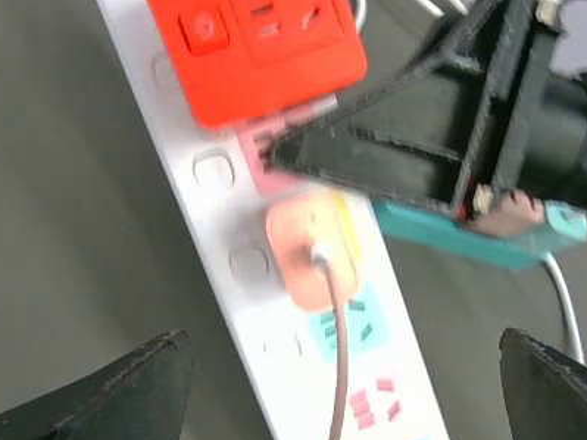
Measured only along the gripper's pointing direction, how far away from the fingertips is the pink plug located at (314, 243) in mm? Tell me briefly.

I'd say 66 mm.

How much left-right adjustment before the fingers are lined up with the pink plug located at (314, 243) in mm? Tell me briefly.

About 11 mm to the left, I think.

